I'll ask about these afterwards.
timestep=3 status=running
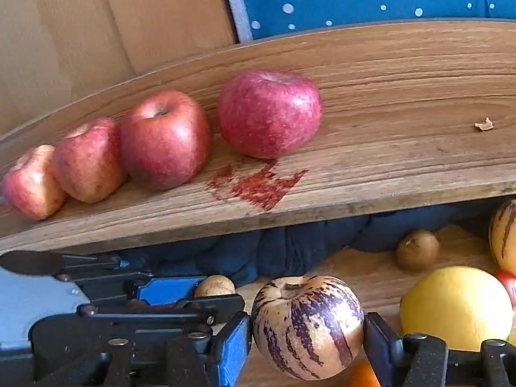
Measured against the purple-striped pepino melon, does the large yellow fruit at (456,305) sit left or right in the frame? Right
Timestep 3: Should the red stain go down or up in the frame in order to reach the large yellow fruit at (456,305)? Down
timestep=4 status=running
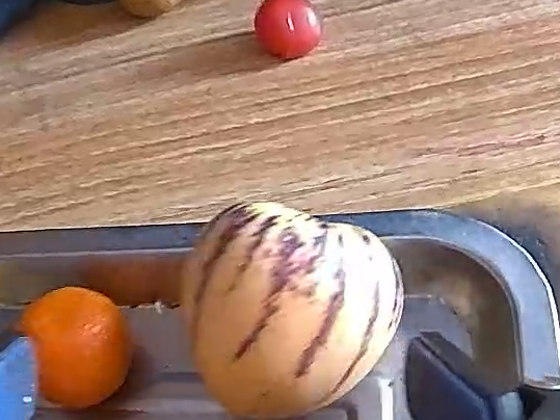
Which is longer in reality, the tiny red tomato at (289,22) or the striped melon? The striped melon
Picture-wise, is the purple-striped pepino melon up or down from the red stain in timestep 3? Down
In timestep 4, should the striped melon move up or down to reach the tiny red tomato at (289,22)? Up
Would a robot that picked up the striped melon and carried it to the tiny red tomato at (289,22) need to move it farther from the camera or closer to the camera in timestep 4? Farther
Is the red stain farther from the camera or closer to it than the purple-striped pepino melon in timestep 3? Farther
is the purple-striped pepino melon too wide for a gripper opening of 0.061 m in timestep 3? No
